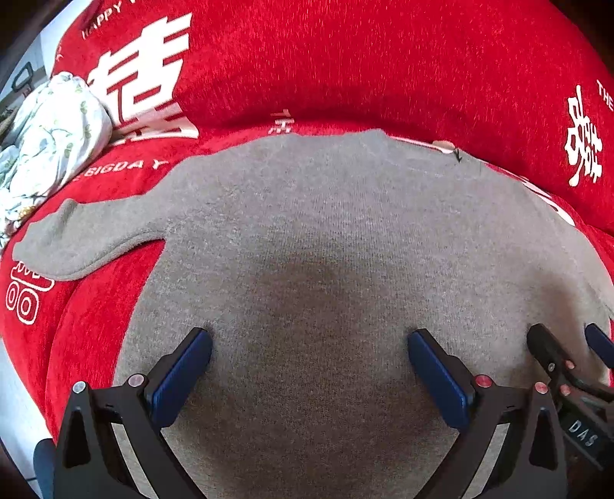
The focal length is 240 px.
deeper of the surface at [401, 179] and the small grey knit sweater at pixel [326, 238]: surface at [401, 179]
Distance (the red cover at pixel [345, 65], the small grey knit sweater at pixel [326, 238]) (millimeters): 246
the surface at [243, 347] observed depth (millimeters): 104
